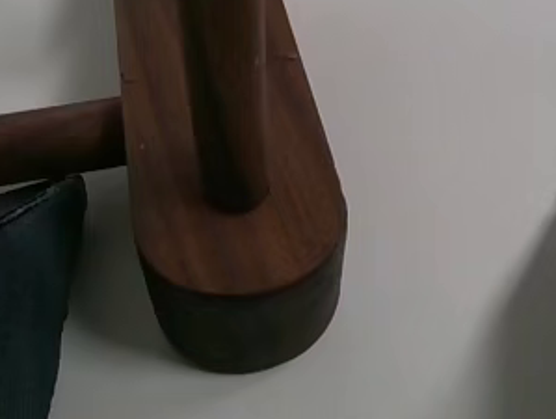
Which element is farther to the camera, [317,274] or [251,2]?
[317,274]

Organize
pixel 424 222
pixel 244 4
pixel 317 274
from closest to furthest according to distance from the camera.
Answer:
pixel 244 4, pixel 317 274, pixel 424 222

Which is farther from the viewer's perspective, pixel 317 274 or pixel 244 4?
pixel 317 274

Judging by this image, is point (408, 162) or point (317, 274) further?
point (408, 162)

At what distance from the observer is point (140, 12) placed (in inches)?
3.84

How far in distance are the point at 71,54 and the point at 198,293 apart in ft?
0.199

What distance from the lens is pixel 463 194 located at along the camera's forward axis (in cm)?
10.5

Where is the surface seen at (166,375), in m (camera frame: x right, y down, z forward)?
(-0.014, 0.020, 0.092)

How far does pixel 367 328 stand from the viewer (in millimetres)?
94

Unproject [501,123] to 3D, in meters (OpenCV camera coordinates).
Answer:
(0.034, -0.013, 0.112)

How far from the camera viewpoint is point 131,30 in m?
0.096

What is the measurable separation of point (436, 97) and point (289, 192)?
43 millimetres

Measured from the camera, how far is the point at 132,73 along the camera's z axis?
91 millimetres

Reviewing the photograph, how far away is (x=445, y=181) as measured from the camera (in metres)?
0.106

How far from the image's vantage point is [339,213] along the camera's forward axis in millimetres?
81

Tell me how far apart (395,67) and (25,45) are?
0.062 meters

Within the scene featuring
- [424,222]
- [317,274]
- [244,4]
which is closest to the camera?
[244,4]

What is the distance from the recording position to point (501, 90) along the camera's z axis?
4.54 inches

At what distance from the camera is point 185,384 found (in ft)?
0.299

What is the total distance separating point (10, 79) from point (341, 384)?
2.80 inches

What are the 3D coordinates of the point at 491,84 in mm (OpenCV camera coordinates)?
(34, -20, 116)

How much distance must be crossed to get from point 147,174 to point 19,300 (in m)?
0.020

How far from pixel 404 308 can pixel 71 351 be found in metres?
0.042
